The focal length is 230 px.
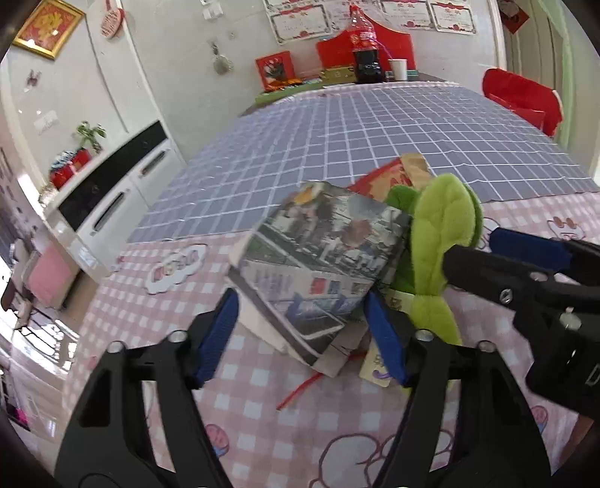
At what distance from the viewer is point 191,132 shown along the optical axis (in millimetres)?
1249

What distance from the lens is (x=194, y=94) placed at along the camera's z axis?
1.077 metres

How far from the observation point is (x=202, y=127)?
4.019 feet

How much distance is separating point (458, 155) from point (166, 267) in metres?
0.408

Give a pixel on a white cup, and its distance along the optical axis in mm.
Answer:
(398,69), 689 mm

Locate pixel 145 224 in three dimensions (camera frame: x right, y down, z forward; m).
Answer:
(-0.271, -0.012, 0.337)

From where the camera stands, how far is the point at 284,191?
0.941 feet

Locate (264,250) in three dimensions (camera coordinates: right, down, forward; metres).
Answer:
(-0.023, 0.012, 0.145)

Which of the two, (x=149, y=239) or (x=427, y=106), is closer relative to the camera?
(x=149, y=239)

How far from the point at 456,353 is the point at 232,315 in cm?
9.8

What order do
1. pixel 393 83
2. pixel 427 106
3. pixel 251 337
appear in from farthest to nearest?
pixel 393 83
pixel 427 106
pixel 251 337

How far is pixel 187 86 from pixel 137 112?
432mm

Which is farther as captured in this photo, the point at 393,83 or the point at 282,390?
the point at 393,83

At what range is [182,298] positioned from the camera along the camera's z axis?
0.653 ft

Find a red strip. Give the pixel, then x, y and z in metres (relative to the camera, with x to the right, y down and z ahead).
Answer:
[300, 390], at (-0.001, 0.100, 0.120)

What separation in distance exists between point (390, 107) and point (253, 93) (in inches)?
35.80

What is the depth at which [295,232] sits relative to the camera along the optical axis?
0.457 ft

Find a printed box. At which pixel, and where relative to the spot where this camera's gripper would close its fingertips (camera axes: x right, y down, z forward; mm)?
(319, 270), offset (9, -14, -10)

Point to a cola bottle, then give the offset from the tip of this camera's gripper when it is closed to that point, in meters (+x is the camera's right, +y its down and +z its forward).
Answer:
[365,49], offset (0.238, -0.709, 0.507)

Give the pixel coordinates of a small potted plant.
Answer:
(89,133)

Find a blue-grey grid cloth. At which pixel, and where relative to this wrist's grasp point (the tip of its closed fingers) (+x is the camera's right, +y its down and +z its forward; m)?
[375,131], offset (0.128, -0.208, 0.232)

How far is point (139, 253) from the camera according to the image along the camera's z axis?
277 mm

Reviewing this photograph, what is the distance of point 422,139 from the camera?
0.310 metres
